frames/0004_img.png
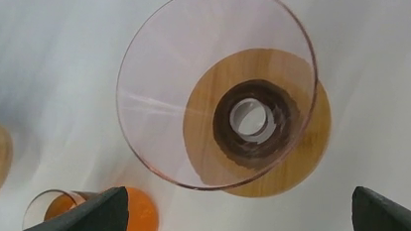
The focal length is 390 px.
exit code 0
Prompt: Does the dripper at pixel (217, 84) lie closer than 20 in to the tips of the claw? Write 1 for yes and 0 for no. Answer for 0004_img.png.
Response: 1

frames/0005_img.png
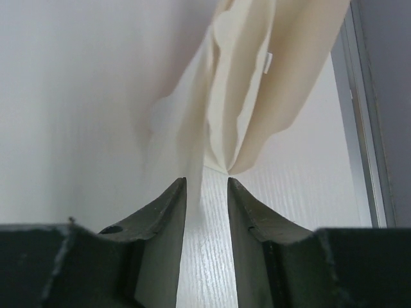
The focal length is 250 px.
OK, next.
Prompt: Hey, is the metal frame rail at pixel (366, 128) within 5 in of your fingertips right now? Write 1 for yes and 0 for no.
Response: 0

